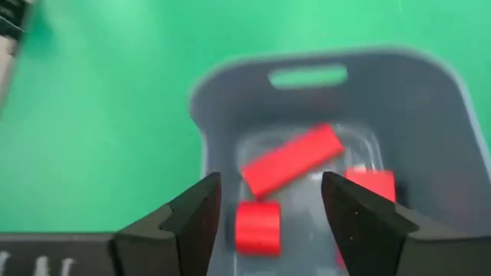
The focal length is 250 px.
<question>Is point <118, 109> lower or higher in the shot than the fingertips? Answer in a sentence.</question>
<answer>In the shot, point <118, 109> appears higher than the fingertips.</answer>
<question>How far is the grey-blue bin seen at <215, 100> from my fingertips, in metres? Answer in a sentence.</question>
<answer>The straight-line distance between the gripper tips and the grey-blue bin seen at <215, 100> is 0.069 meters.</answer>
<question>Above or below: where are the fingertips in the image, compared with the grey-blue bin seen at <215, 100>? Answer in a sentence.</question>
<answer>The fingertips appear below the grey-blue bin seen at <215, 100> in the image.</answer>
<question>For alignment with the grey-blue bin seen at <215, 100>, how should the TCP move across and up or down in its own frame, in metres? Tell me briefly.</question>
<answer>Go 0.030 meters left and 0.023 meters up.</answer>
